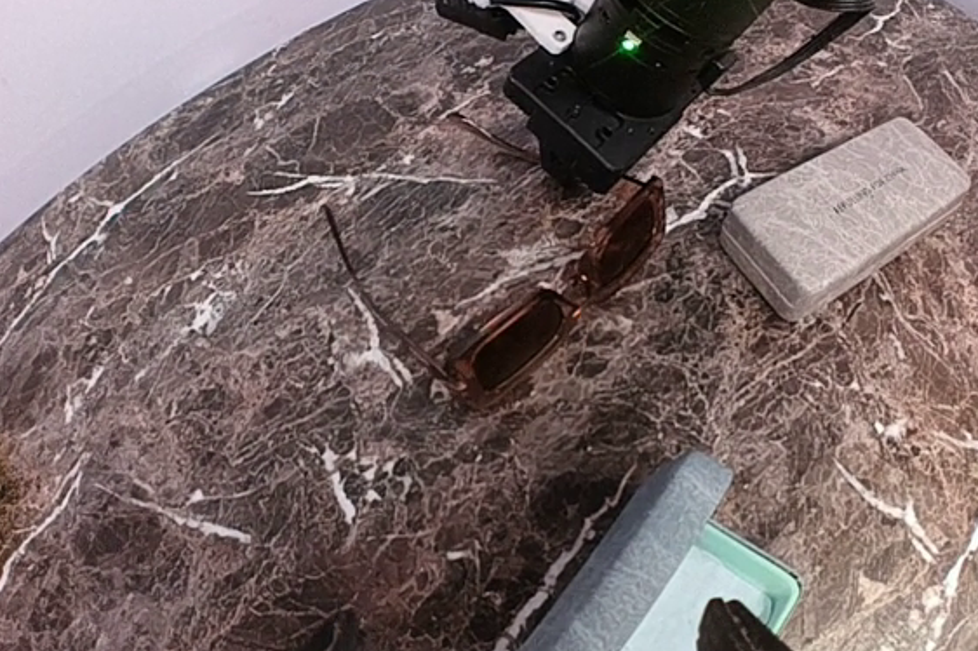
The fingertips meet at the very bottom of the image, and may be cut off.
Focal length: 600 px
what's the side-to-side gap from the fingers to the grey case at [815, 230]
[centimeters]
right 14.1 cm

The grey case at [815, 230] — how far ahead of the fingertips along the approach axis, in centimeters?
approximately 20.5 cm

